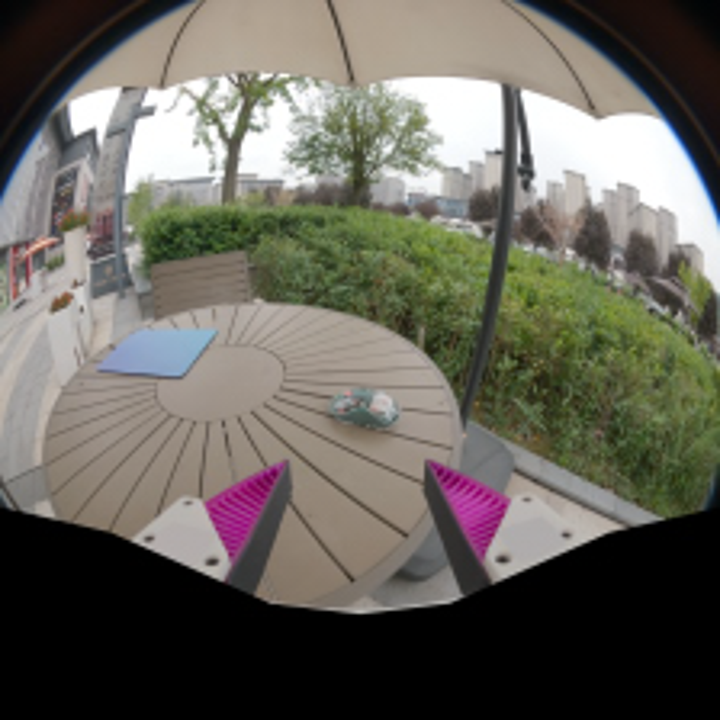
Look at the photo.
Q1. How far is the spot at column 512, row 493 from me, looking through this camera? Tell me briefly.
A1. About 1107 millimeters.

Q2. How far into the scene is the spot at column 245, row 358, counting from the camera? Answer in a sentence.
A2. I'd say 514 millimeters.

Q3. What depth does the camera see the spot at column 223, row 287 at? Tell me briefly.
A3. Roughly 1144 millimeters.

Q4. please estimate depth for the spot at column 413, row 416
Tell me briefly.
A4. 406 millimeters, roughly.

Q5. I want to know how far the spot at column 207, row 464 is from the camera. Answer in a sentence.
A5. It's about 285 millimeters away.

